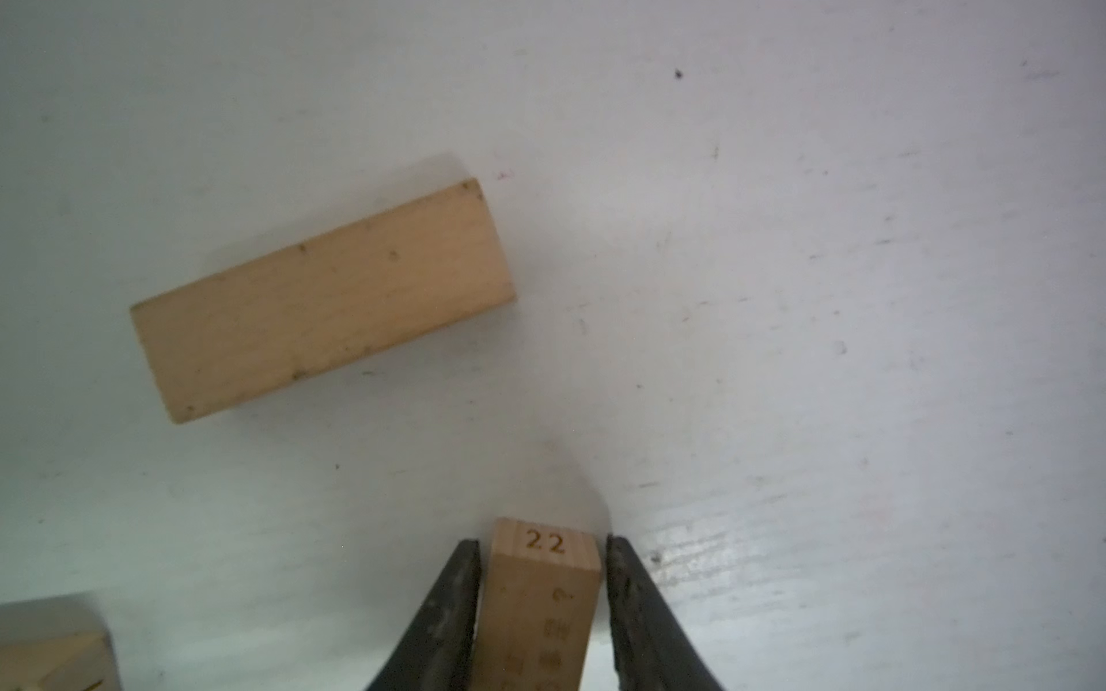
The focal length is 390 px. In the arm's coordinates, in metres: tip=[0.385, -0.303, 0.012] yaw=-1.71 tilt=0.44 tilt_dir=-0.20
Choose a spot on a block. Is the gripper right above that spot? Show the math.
Block: at (309, 308)
Going straight down, the gripper lands at: (549, 559)
Gap right in the picture ≈ -0.050 m
Gap up in the picture ≈ 0.057 m
Picture right, in the arm's axes = (cos(yaw), sin(yaw)) = (cos(-1.71), sin(-1.71)) = (-0.139, -0.990)
Picture up, in the arm's axes = (-sin(yaw), cos(yaw)) = (0.990, -0.139)
Move = gap right * picture right + gap up * picture up = -0.050 * (-0.139, -0.990) + 0.057 * (0.990, -0.139) = (0.063, 0.042) m
Target = tip + move = (0.385, -0.303) + (0.063, 0.042) = (0.448, -0.261) m
Distance to move = sqrt(0.063^2 + 0.042^2) = 0.076 m
Lined up (within 0.02 m)? 0.076 >= 0.02, so no
